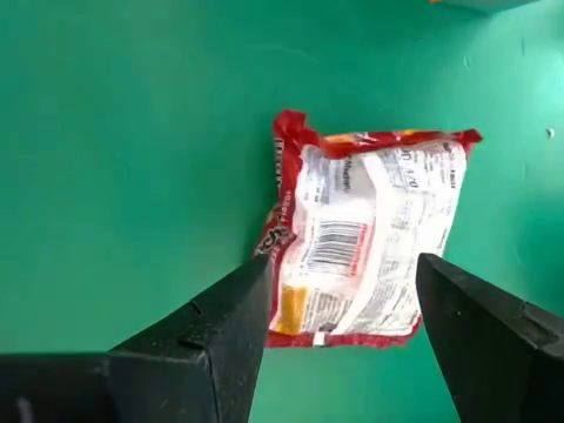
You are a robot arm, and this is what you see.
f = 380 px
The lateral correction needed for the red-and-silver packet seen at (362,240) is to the right.
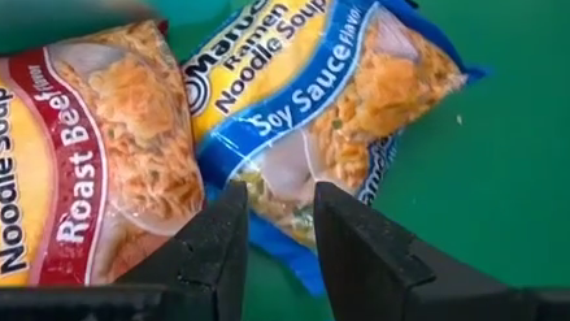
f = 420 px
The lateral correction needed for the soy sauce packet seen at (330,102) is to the right.
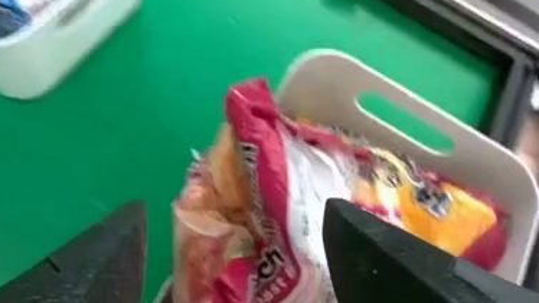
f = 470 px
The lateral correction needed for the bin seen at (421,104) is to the right.
